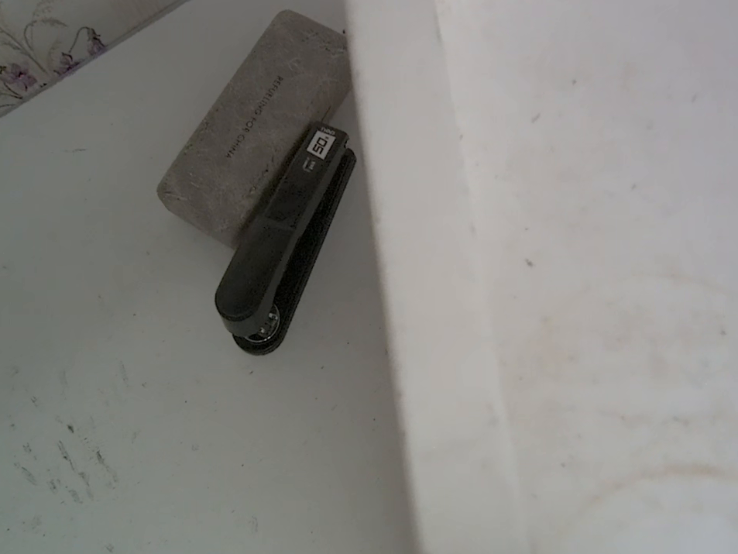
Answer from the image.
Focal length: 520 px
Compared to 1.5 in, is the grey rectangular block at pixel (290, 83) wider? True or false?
true
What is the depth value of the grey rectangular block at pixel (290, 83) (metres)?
Depth: 0.361 m.
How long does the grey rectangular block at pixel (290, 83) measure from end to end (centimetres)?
close to 16.2 cm
